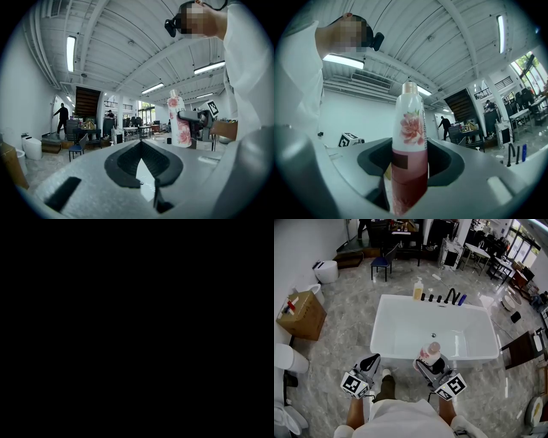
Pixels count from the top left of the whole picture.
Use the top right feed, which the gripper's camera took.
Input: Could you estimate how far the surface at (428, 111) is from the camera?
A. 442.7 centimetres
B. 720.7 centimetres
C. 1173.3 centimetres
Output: A
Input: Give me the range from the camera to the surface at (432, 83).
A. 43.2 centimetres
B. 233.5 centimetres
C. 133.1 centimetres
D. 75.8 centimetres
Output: B
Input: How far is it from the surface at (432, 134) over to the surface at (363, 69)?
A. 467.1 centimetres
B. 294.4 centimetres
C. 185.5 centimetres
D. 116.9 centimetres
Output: A
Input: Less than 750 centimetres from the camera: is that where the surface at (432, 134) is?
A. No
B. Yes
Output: B
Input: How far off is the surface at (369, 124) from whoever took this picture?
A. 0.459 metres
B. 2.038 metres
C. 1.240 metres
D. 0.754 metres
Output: B
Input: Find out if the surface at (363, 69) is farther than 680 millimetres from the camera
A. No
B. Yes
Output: B
